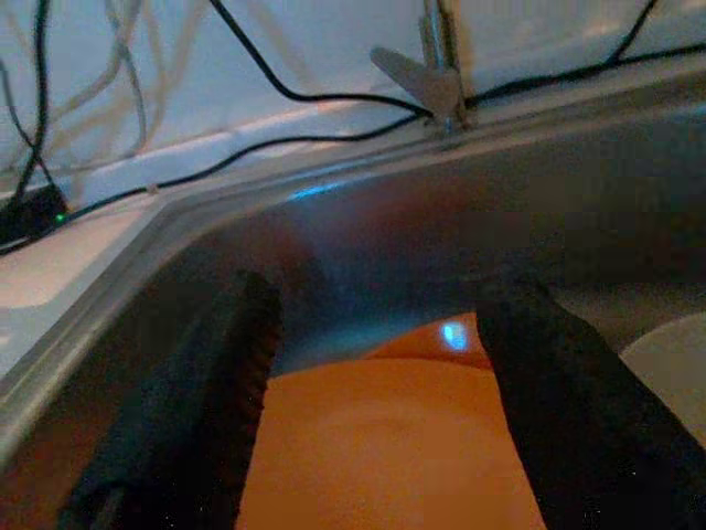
**what's the real distance the surface at (190,98) to the surface at (205,179)
Use a full sentence.**
The distance from the surface at (190,98) to the surface at (205,179) is 7.9 cm.

**Is the surface at (190,98) less than 20 cm away from where the picture was taken?**
no

**Which would the camera see as farther away: the surface at (205,179) or the surface at (267,209)? Use a full sentence.**
Between the surface at (205,179) and the surface at (267,209), the one lying at greater depth is the surface at (205,179).

**Work out how far the surface at (170,193) is from the camera's viewpoint. Use a full sentence.**
The camera is separated from the surface at (170,193) by 44.7 cm.

